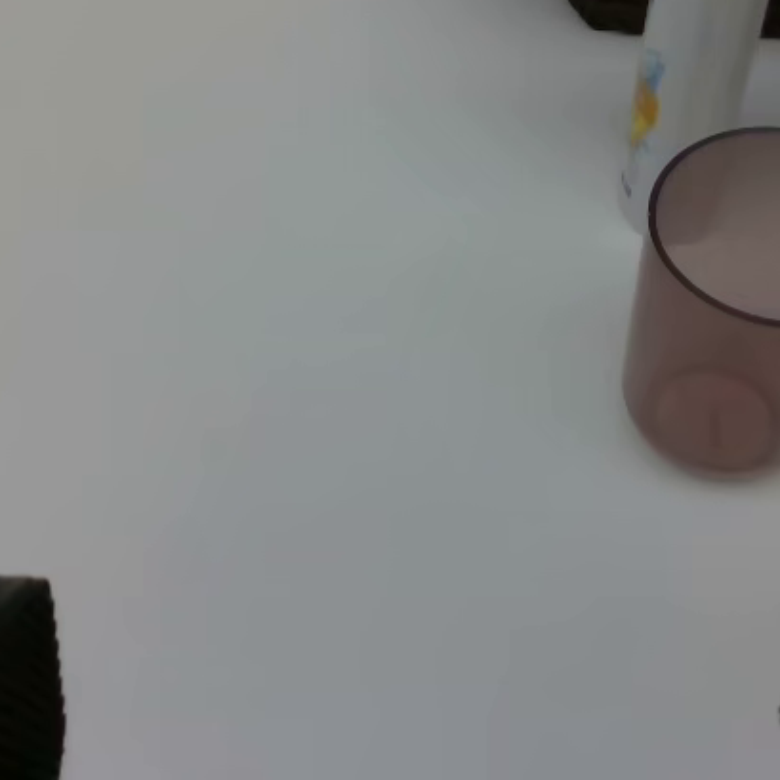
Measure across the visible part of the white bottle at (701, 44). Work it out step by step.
Actual size: about 3.7 cm
Edge pixels: (645, 36), (752, 53)
Apparent size = sqrt((752 - 645)^2 + (53 - 36)^2) = 108 px
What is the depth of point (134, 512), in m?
0.39
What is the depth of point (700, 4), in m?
0.38
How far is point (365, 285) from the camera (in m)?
0.43
